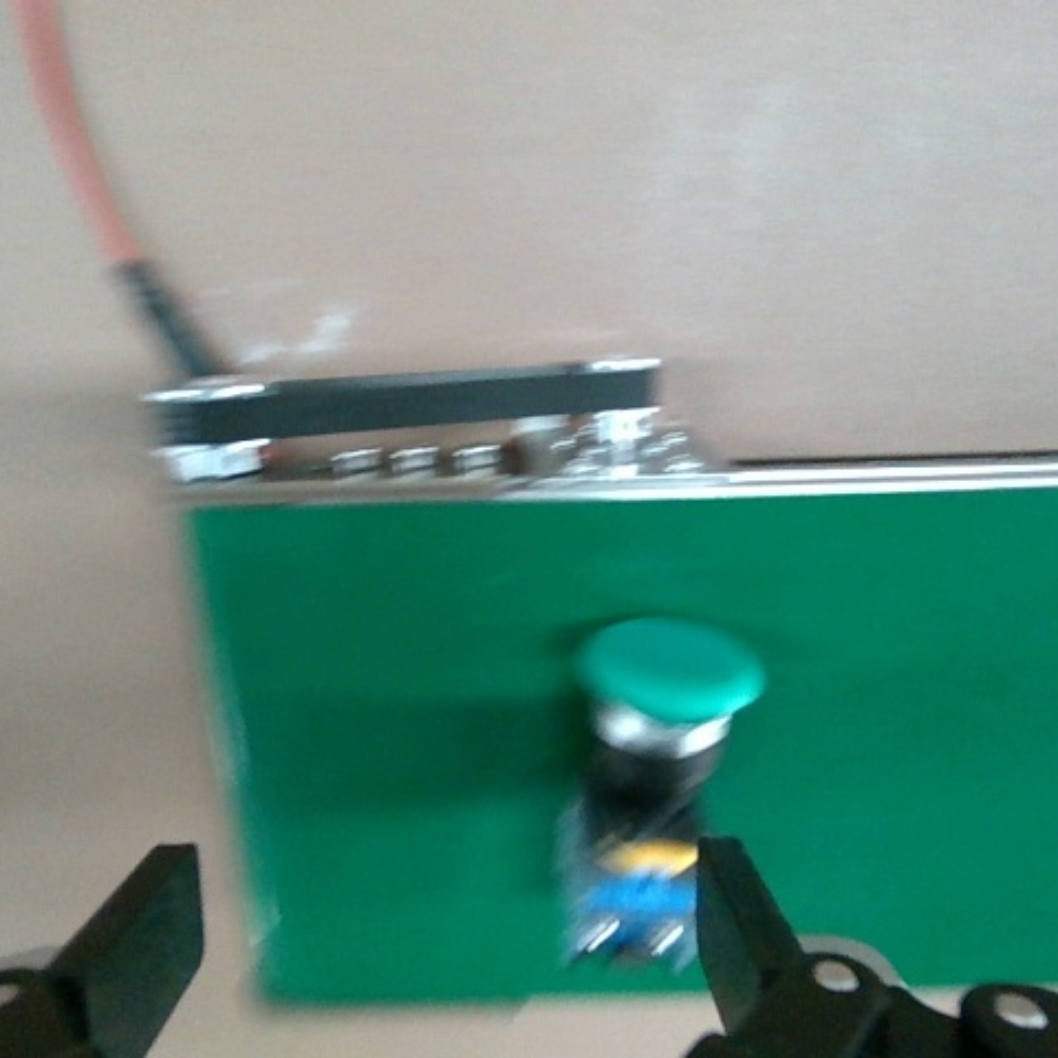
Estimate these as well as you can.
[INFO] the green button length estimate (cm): 5
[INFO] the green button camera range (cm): 20
